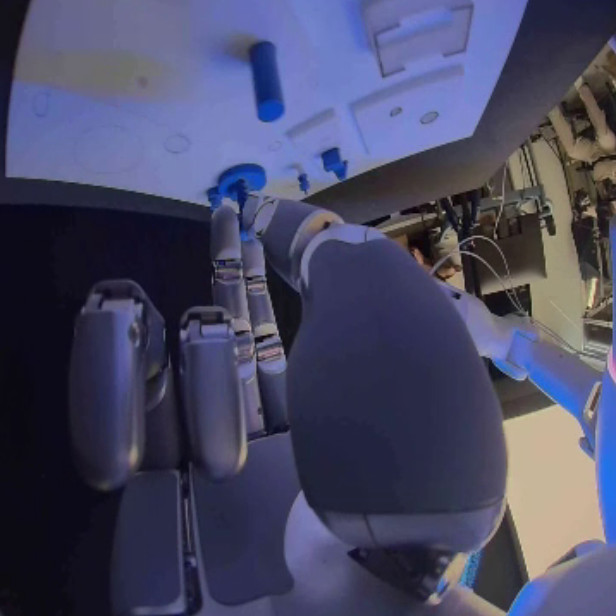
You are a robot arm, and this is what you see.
Looking at this photo, what's the depth of pixel (357,105)? (Unit: centimetres) Format: JSON
Answer: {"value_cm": 18.0}
Pixel (284,154) from pixel (357,105), distance? (Unit: centimetres) Format: JSON
Answer: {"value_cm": 9.0}
Give me the depth of pixel (391,112). (Unit: centimetres) Format: JSON
Answer: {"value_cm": 18.8}
Looking at this photo, what's the depth of pixel (167,105)? (Unit: centimetres) Format: JSON
Answer: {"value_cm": 12.0}
the depth at pixel (303,67)? (Unit: centimetres) Format: JSON
Answer: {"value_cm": 13.0}
Which is closest to the camera between pixel (214,160) and pixel (209,105)? Format: JSON
Answer: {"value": "pixel (209,105)"}
How far does pixel (284,154) lie from the point of view of this shot? (Unit: centimetres) Format: JSON
Answer: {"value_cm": 23.1}
Measure the straight-line distance from pixel (167,105) to pixel (209,105). (Unit: centimetres) Format: JSON
Answer: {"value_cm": 3.1}
